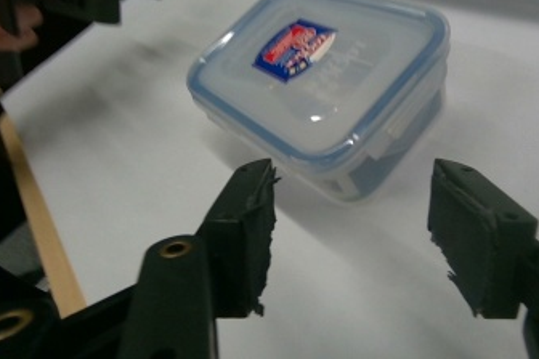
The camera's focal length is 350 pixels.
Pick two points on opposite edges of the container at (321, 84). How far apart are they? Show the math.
Real span ≈ 12.5 cm
Edges: (247, 11), (421, 135)
Span in the image = √((421 − 247)² + (135 − 11)²) = 214 px
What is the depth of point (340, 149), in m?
0.130
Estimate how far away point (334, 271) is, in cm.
16.1
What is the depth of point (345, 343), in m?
0.143
